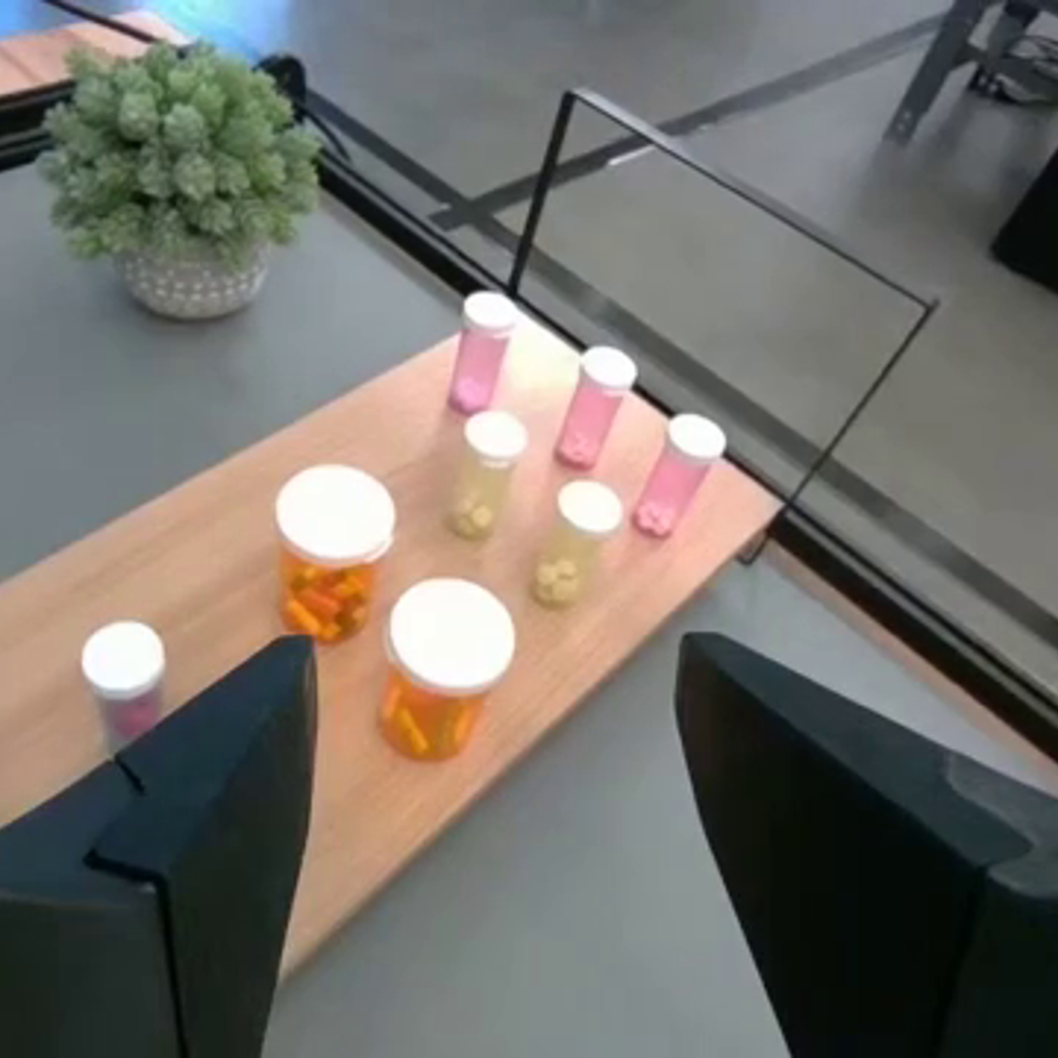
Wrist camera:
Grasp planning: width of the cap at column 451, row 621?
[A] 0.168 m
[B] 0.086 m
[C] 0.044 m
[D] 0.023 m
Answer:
[C]
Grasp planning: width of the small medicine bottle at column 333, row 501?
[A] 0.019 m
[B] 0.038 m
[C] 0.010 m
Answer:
[B]
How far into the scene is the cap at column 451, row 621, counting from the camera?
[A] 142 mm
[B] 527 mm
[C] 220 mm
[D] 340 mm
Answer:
[D]
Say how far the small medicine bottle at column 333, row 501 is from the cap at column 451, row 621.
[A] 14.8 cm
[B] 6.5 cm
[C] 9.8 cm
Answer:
[B]
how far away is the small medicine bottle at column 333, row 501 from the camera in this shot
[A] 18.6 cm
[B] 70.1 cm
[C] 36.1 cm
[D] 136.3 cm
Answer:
[C]
